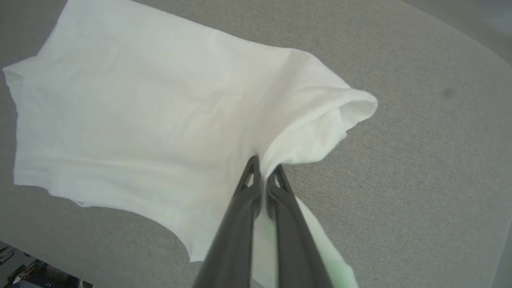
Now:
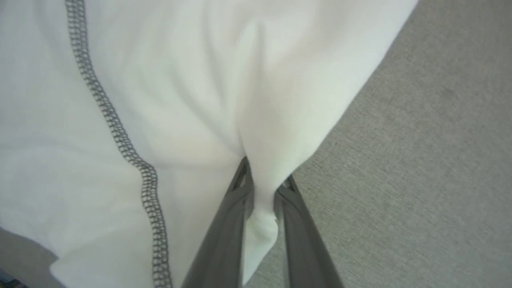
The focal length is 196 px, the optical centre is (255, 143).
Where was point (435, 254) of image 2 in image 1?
[328, 196]
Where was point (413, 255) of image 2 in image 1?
[312, 198]
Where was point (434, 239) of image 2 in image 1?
[324, 186]
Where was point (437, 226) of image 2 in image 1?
[324, 178]
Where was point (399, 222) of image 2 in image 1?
[298, 179]
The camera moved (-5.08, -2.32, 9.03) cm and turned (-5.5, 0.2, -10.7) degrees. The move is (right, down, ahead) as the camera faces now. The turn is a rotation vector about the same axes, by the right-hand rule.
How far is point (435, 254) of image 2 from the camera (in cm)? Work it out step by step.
In image 1: (328, 196)
Lens distortion: too large to triangulate
Depth by eye ≈ 12.3 cm
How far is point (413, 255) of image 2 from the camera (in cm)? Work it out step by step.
In image 1: (312, 198)
Lens distortion: small
With the camera's turn undone = (312, 198) rotated by (5.5, -0.2, 10.7) degrees = (301, 187)
Parallax in x = 301 - 413 = -112 px
Pixels from centre = 301 - 255 = 46 px
Depth = (focal length * move right - pixels from centre * move ahead) / parallax = (196 * (-5.08) - 46 * 9.03) / (-112) = (-995.68 - 415.38) / (-112) = -1411.06 / (-112) = 12.6 cm
